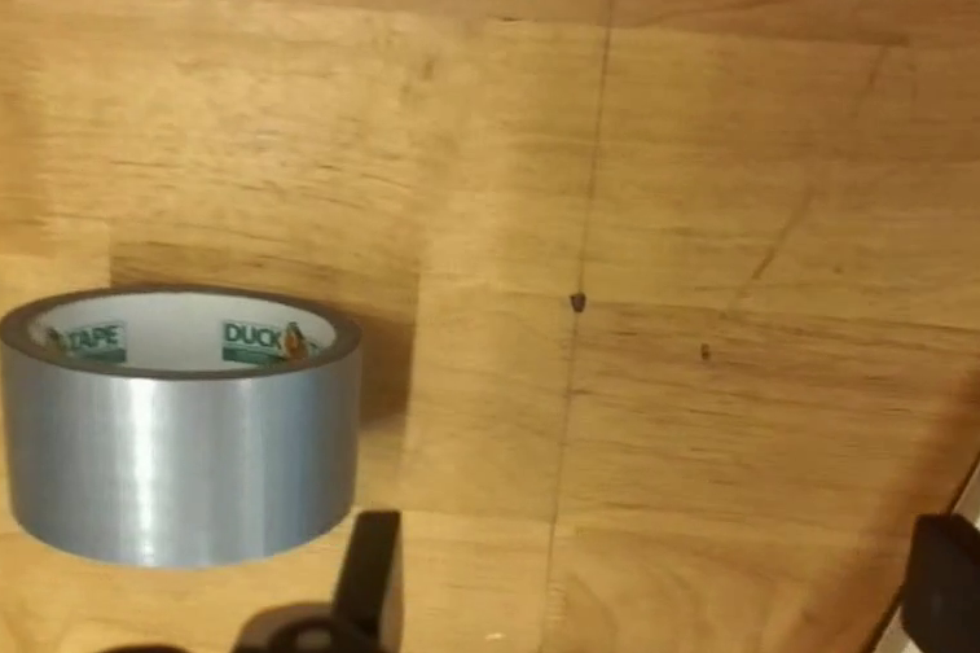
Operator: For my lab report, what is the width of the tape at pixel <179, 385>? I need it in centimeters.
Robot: Around 8.4 cm.
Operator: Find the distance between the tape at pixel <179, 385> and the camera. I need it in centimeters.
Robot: Around 21.1 cm.
